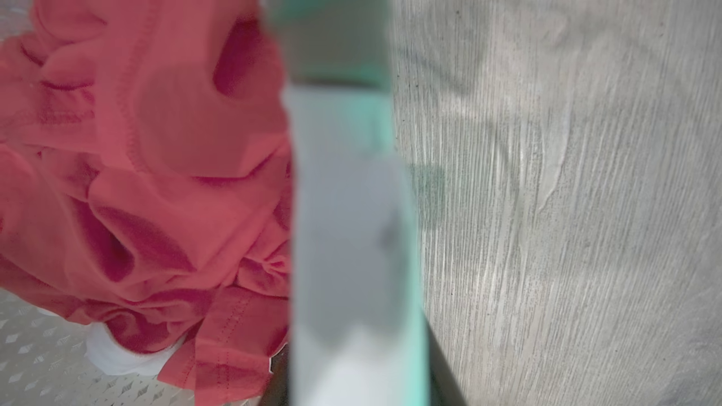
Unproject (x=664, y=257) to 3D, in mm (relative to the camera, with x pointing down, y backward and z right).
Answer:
(39, -175, 203)

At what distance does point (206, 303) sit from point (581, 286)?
258mm

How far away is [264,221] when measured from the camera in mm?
165

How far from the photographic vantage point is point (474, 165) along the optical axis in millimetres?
184

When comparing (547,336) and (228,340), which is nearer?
(228,340)

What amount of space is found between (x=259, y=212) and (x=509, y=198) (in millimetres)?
159

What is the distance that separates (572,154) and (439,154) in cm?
8.0

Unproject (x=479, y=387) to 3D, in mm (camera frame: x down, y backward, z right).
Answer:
(160, -233, 103)

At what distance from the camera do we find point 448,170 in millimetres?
188

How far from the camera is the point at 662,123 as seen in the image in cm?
15.5

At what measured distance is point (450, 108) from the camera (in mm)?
177

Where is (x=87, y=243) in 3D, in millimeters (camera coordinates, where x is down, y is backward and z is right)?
(26, -159, -160)

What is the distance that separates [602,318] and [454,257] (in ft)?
0.380

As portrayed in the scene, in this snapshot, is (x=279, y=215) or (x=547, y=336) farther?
(x=547, y=336)

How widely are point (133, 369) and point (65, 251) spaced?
91 mm

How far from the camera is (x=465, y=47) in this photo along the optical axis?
166 mm

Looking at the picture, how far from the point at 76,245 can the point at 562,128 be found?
0.306m

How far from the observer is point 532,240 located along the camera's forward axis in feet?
0.621

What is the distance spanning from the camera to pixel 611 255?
0.181m

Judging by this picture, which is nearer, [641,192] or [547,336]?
[641,192]

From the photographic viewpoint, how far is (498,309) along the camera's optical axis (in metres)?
0.208
